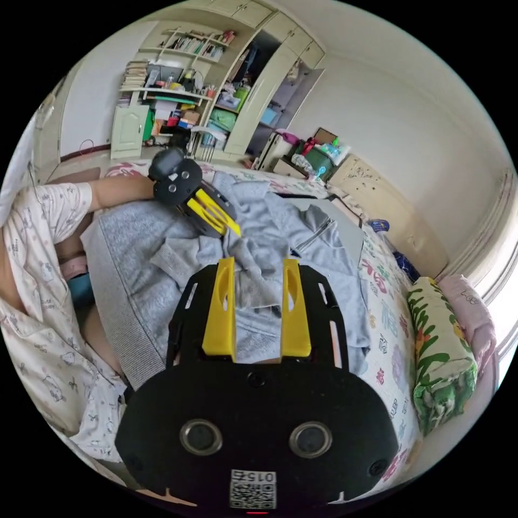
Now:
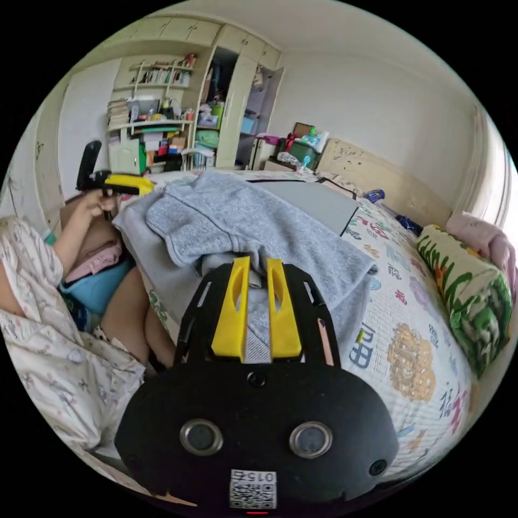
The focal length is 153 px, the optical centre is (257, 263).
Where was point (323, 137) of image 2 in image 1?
[344, 151]
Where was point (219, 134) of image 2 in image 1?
[237, 118]
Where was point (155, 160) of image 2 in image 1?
[161, 130]
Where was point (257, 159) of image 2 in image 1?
[269, 154]
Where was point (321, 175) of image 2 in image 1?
[332, 190]
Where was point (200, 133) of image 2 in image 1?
[217, 112]
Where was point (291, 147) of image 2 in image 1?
[308, 151]
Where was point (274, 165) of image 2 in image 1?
[287, 167]
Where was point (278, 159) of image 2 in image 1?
[292, 162]
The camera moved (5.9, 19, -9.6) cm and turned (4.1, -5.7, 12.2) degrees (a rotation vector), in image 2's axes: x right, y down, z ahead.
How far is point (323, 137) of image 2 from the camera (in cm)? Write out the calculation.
In image 1: (344, 151)
Lens distortion: too large to triangulate
Depth ≈ 192.0 cm
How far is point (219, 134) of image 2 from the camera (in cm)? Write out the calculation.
In image 1: (237, 118)
Lens distortion: too large to triangulate
Depth ≈ 222.9 cm
